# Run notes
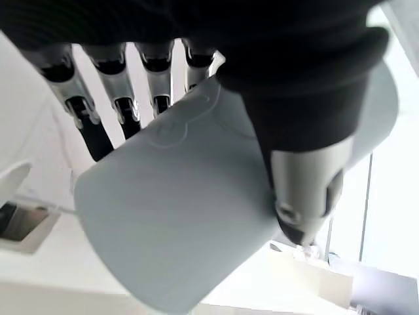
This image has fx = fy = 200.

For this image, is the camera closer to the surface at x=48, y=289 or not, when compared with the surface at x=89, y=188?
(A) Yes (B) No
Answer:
(B) No
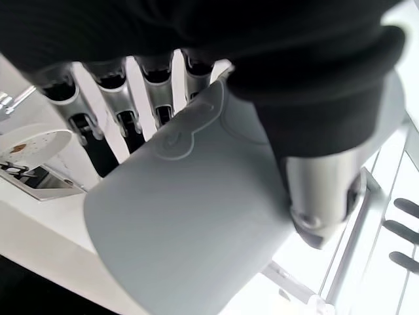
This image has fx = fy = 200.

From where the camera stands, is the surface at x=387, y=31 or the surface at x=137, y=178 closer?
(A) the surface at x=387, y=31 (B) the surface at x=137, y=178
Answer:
(A) the surface at x=387, y=31
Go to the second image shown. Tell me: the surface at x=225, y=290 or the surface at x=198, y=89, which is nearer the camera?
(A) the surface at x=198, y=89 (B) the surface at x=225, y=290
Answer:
(B) the surface at x=225, y=290
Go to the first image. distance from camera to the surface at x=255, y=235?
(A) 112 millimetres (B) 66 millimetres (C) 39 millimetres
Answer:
(A) 112 millimetres
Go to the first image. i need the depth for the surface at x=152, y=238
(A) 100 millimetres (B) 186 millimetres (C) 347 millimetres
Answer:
(A) 100 millimetres
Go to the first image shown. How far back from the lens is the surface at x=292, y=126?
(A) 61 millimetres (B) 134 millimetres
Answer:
(A) 61 millimetres
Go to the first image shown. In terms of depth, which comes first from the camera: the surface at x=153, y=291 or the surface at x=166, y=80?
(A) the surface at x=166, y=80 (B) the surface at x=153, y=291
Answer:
(B) the surface at x=153, y=291
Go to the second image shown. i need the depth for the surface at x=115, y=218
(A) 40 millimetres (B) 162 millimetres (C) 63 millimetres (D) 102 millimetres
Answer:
(D) 102 millimetres
